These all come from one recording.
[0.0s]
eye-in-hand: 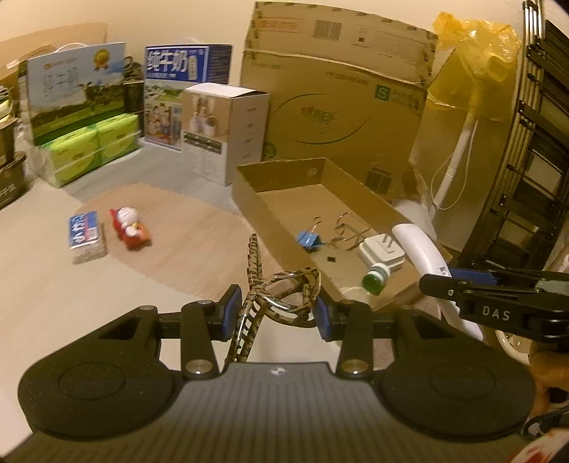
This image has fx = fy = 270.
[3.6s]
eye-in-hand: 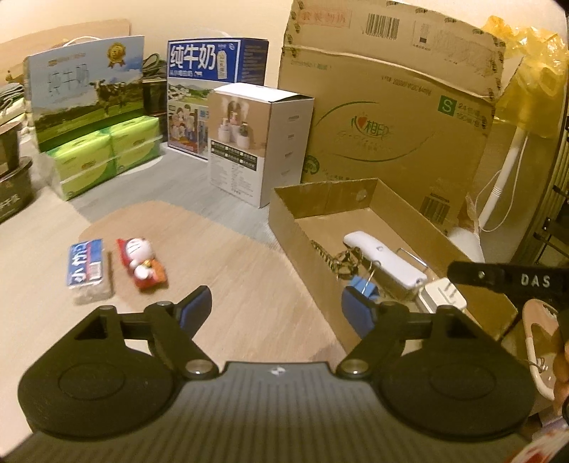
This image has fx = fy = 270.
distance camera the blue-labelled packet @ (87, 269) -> 251 millimeters
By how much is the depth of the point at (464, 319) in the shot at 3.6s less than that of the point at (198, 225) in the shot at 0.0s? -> 337 millimeters
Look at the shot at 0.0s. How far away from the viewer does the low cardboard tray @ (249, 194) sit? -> 406 millimeters
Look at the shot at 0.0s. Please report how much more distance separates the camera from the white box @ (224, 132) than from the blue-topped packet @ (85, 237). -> 157 millimeters
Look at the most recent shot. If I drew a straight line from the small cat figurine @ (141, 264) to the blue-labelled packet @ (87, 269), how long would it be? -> 71 millimeters
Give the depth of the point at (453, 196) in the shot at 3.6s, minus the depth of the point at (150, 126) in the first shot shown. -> -239 millimeters
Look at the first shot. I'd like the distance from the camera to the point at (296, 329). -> 287 millimeters
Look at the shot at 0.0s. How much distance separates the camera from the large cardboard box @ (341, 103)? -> 474 millimeters
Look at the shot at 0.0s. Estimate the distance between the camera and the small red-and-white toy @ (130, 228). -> 328 millimeters
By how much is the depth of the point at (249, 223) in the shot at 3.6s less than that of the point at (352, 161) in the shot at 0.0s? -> 118 millimeters
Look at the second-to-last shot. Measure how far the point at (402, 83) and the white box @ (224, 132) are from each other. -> 348 millimeters
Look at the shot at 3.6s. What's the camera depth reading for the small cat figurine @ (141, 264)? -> 273 millimeters
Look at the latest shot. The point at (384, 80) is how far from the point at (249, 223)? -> 321 millimeters
